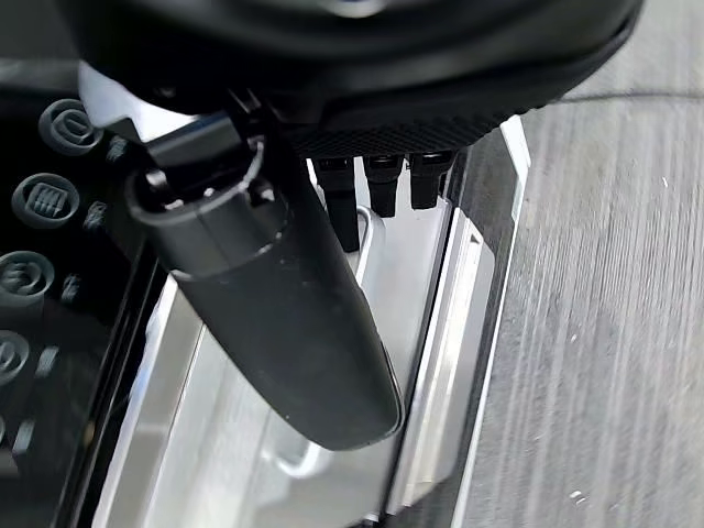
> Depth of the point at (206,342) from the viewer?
Its depth is about 135 millimeters.
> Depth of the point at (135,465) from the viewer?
Its depth is about 115 millimeters.
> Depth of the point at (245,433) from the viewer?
Its depth is about 146 millimeters.
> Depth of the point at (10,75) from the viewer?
Its depth is about 92 millimeters.
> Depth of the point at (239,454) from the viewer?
Its depth is about 144 millimeters.
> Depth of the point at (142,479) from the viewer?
Its depth is about 118 millimeters.
